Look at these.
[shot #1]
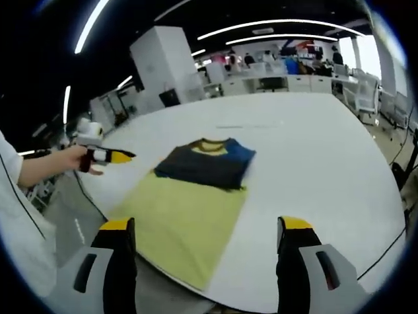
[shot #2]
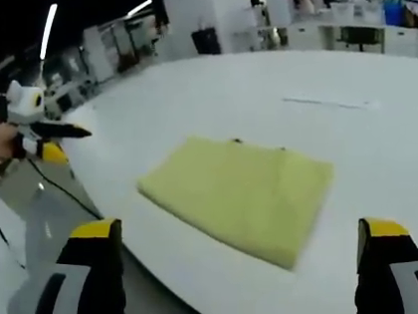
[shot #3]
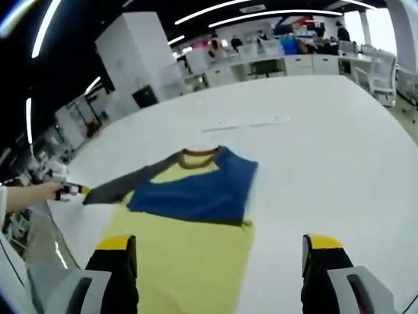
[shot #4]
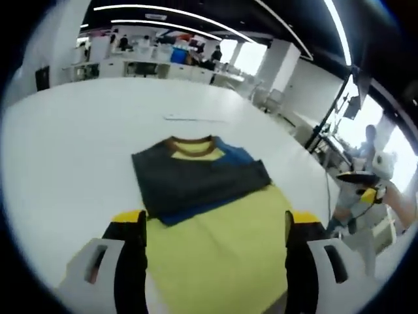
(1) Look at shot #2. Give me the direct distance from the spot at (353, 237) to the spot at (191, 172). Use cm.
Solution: 33.8cm
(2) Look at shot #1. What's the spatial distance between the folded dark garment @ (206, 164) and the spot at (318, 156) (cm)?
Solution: 33.9cm
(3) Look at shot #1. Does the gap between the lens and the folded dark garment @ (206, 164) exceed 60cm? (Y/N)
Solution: N
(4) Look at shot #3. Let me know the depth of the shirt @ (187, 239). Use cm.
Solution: 25.9cm
